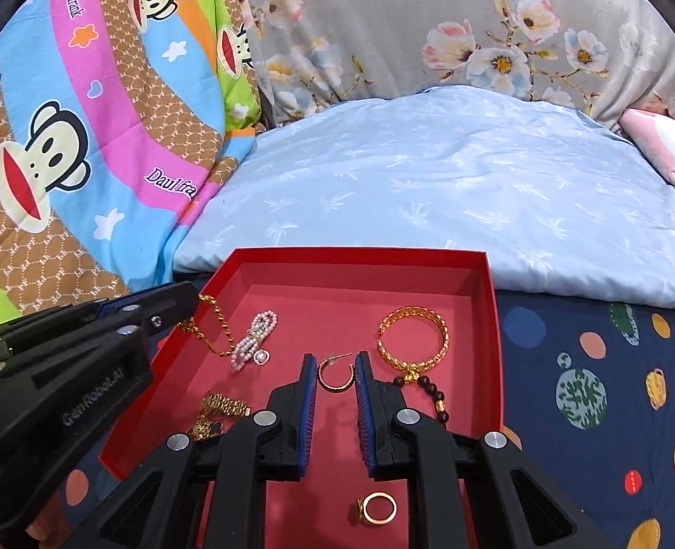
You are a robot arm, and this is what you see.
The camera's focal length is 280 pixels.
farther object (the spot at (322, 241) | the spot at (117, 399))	spot at (322, 241)
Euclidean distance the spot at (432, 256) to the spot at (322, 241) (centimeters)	11.2
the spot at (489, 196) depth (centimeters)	29.5
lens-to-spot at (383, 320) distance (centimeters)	22.6
